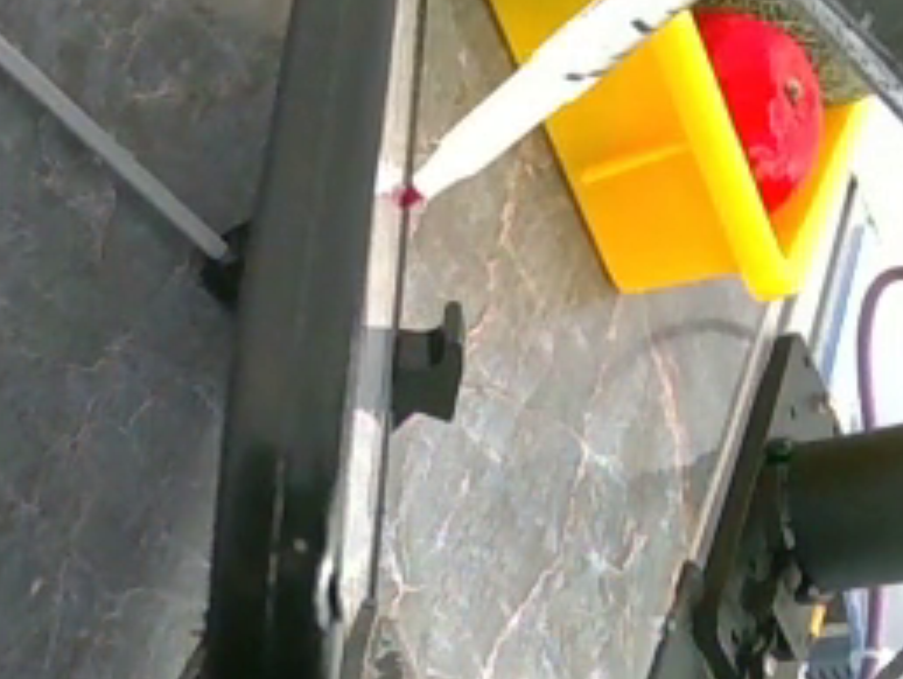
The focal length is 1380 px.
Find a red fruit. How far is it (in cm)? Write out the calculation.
Pixel: (764, 75)
Endpoints: (743, 15), (804, 183)
Apparent size = sqrt((804 - 743)^2 + (183 - 15)^2) = 179 px
Actual size ≈ 6.1 cm
Distance from the camera = focal length * actual size / apparent size = 1380 * 6.1 / 179 = 47.0 cm
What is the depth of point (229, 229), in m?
0.325
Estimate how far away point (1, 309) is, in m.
0.266
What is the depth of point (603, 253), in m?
0.484
